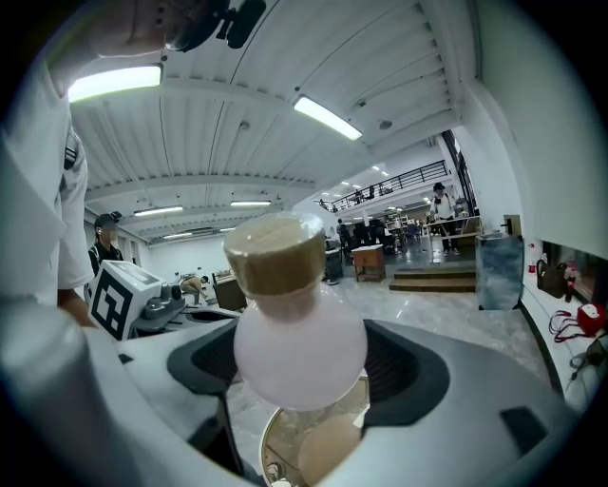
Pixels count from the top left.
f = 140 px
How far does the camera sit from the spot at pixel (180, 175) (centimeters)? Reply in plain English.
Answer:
The spot at pixel (180, 175) is at a depth of 197.2 centimeters.
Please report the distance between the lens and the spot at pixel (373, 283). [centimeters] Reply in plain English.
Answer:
The camera sees the spot at pixel (373, 283) at a depth of 272.0 centimeters.
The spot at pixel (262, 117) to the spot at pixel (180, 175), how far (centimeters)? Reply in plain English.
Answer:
The estimated distance from the spot at pixel (180, 175) to the spot at pixel (262, 117) is 182.6 centimeters.
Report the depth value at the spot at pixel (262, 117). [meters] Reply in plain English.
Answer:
The spot at pixel (262, 117) lies at roughly 1.442 meters from the camera.
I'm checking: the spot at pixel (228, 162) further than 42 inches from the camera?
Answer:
yes
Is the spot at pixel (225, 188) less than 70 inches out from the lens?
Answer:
no
